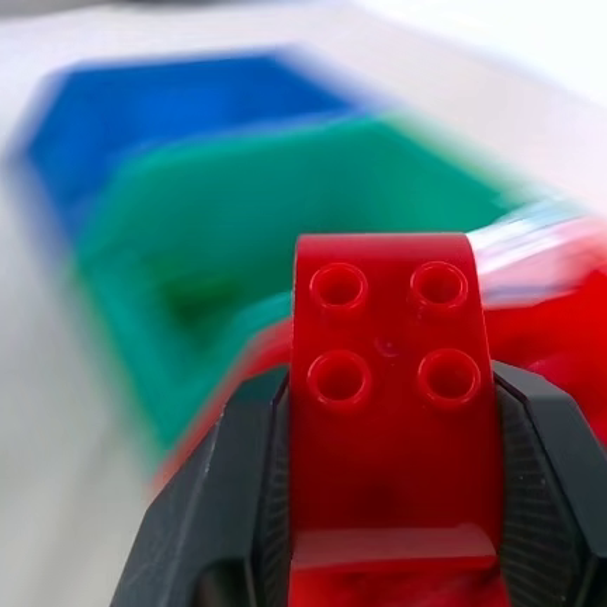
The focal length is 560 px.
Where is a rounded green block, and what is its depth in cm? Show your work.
Position in the image: (158, 249)
Opposite edges: (108, 334), (409, 126)
Apparent size = √((409 - 108)² + (334 - 126)²) = 366 px
Actual size ≈ 16.7 cm
Depth = focal length × actual size / apparent size = 560 × 16.7 / 366 = 25.6 cm
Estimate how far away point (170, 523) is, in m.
0.060
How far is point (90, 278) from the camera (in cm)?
23.0
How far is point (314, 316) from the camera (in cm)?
8.7
